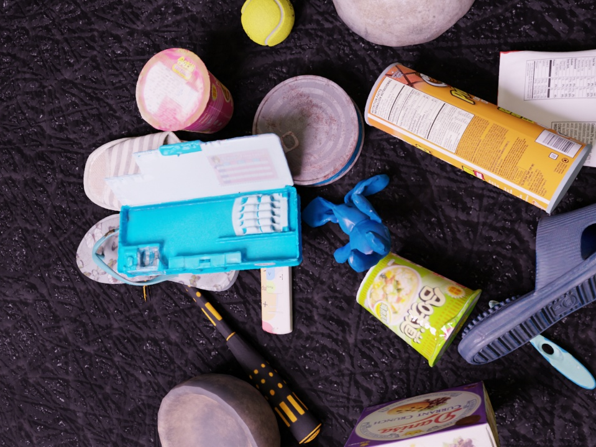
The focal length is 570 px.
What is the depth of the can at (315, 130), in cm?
69.5
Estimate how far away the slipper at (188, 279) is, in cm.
75.1
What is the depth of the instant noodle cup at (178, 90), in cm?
71.4
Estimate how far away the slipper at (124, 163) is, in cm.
76.1
